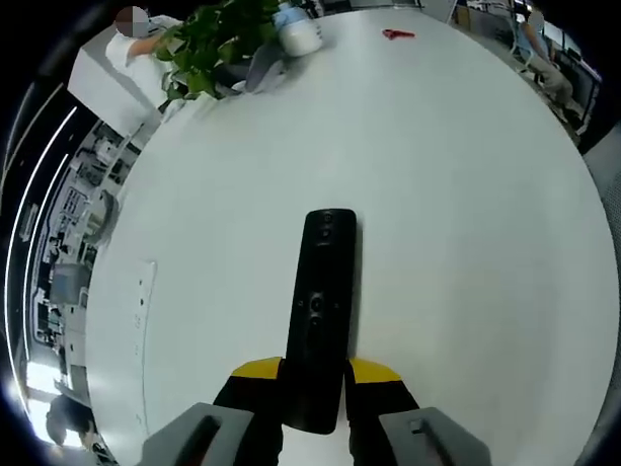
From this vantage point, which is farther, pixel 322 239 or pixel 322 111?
pixel 322 111

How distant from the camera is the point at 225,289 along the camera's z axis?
0.17m

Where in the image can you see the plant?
(210,48)

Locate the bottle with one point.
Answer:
(298,34)

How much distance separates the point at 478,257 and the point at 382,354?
9.2cm

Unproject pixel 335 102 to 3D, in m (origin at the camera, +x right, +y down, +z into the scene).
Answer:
(0.030, -0.164, 0.231)

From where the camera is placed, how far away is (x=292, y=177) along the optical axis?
19.8 cm

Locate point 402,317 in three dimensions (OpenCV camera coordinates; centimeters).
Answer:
(5.8, 5.2, 11.7)

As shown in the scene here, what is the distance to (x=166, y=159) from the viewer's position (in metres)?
0.39

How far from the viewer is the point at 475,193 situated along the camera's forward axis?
128 mm

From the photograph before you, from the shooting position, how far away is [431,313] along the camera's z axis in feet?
0.36

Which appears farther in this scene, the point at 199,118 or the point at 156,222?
the point at 199,118

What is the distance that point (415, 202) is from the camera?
145mm

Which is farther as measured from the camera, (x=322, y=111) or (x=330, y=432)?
(x=322, y=111)

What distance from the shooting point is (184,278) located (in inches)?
7.95

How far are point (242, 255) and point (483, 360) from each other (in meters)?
0.20

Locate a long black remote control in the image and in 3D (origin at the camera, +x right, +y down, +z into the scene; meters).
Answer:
[321, 314], at (0.006, 0.045, 0.113)

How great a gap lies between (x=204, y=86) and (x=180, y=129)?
0.17 m

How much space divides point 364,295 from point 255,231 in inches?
4.29

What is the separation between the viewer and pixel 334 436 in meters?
0.10
